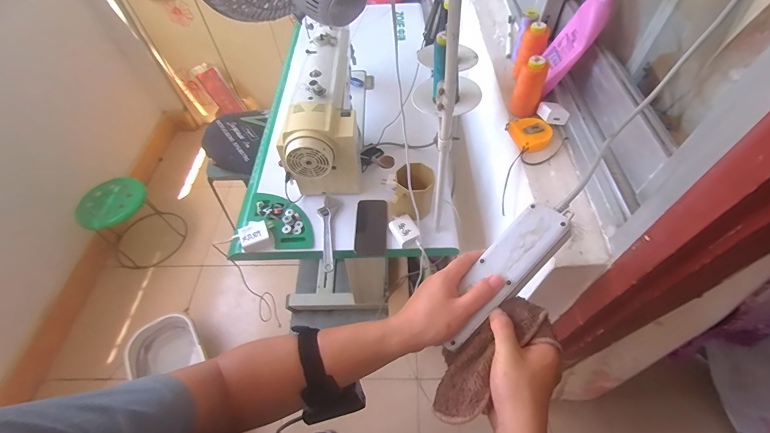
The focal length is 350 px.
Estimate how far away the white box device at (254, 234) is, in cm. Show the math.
Opposite edges: (237, 236), (270, 236)
True size ~ 7.5 cm
Size in the image = 270 - 237 = 33 px
Depth = focal length * true size / size in the image = 350 * 7.5 / 33 = 79.5 cm
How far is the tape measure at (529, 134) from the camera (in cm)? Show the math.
Opposite edges: (506, 129), (553, 130)
True size ~ 8.8 cm
Size in the image = sqrt((553 - 506)**2 + (130 - 129)**2) = 47 px
Depth = focal length * true size / size in the image = 350 * 8.8 / 47 = 65.5 cm
